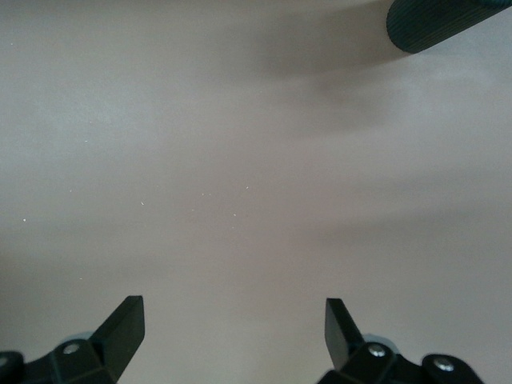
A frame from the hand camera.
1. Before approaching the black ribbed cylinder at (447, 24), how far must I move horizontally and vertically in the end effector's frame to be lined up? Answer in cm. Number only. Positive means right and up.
[25.3, 24.6]
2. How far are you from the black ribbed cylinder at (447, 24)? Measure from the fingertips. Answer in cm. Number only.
43.3
